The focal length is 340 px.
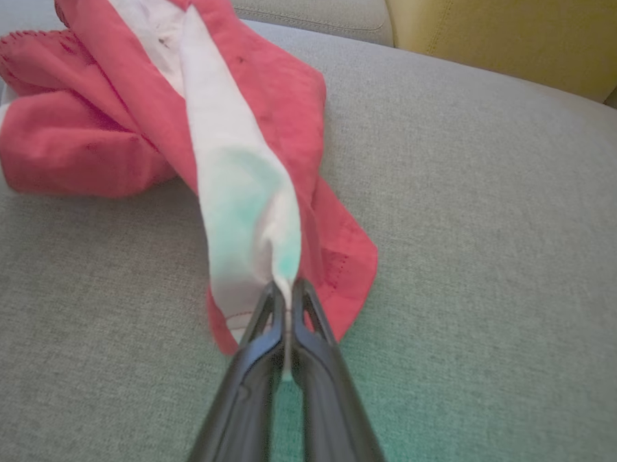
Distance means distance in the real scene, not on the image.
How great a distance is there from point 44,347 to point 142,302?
38mm

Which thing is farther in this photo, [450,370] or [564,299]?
[564,299]

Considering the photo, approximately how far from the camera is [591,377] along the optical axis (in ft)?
0.47

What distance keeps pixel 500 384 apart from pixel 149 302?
0.14 m

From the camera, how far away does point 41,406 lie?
0.335ft

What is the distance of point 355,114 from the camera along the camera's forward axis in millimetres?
247

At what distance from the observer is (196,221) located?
15.6cm

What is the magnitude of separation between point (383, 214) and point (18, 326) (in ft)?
0.56

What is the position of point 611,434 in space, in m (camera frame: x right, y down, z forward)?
(0.121, 0.081, 0.130)

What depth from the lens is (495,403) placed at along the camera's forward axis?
5.11 inches

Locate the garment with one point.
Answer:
(140, 113)

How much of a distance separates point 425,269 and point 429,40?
0.46 metres

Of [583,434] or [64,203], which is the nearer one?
[583,434]

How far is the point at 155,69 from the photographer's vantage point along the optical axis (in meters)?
0.17

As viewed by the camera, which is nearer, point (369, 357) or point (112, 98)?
point (369, 357)

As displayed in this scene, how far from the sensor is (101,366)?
11.3 cm

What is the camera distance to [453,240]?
181mm

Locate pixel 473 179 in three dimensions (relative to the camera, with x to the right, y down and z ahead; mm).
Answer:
(103, -31, 222)
